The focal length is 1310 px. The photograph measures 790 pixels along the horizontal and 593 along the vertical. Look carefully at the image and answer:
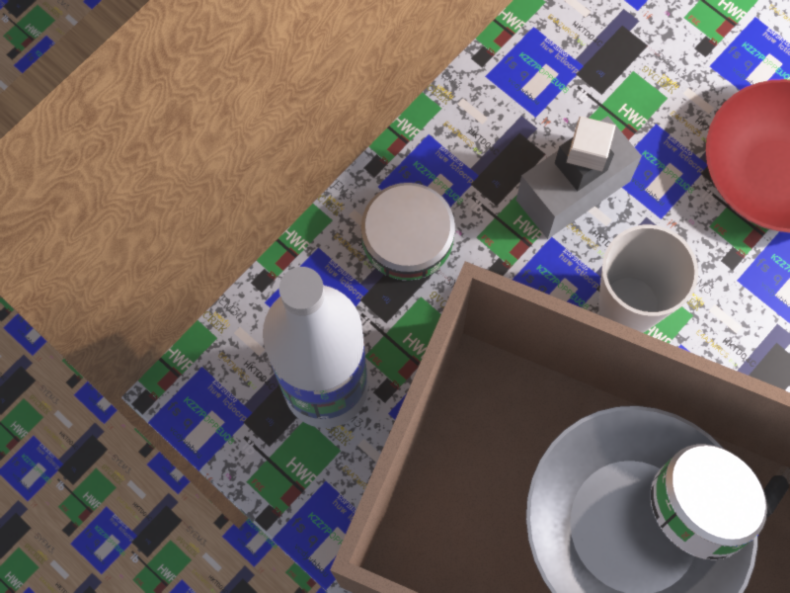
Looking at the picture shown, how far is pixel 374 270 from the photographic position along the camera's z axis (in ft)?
3.967

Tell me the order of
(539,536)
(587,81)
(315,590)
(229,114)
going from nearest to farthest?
(229,114), (539,536), (587,81), (315,590)

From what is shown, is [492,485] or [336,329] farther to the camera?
[492,485]

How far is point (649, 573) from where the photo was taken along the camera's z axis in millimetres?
1034

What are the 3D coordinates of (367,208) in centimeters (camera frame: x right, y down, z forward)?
(-2.5, -8.0, 119.1)

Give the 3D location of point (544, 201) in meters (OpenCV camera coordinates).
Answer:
(0.133, -0.084, 1.163)

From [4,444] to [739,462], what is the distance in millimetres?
1416

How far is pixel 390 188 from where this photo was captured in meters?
1.196

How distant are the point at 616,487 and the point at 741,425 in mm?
127

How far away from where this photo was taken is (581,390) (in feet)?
3.847

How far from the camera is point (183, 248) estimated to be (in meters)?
1.045

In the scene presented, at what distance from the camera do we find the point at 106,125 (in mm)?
800

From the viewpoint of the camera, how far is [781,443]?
109.4 centimetres

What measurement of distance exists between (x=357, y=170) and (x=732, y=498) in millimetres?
464

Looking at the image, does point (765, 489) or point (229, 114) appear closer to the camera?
point (229, 114)

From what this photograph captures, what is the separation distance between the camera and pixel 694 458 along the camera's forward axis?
1012 millimetres

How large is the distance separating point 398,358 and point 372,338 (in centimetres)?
3.0
